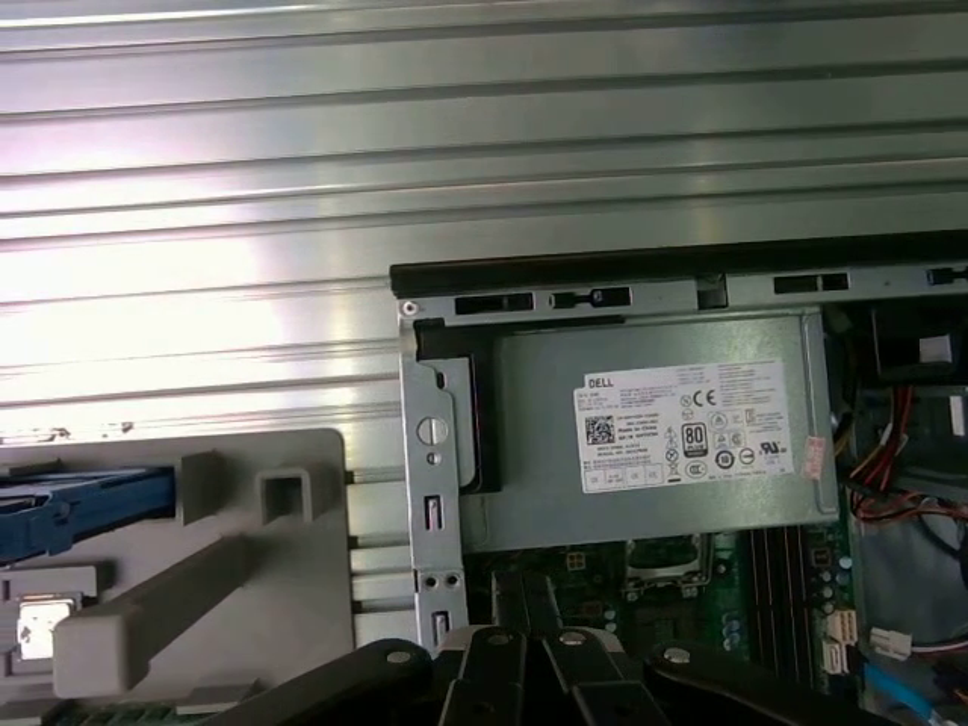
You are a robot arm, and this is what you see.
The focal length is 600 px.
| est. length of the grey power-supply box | 0.121 m |
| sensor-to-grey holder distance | 0.359 m |
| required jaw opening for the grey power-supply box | 0.077 m |
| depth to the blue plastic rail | 0.249 m |
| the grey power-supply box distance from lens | 0.215 m |
